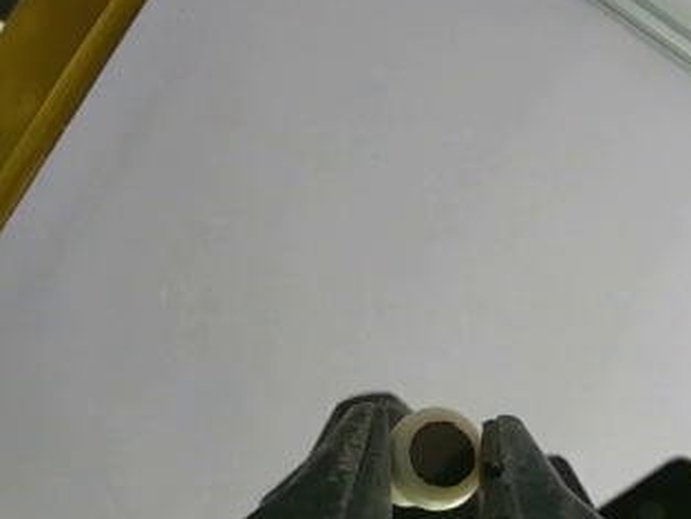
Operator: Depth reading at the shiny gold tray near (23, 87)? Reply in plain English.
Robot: The distance between the lens and the shiny gold tray near (23, 87) is 18.6 inches.
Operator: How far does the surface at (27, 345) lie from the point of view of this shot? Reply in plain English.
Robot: The camera sees the surface at (27, 345) at a depth of 29.3 inches.
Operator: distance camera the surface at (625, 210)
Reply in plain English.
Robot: The distance between the lens and the surface at (625, 210) is 32.2 inches.
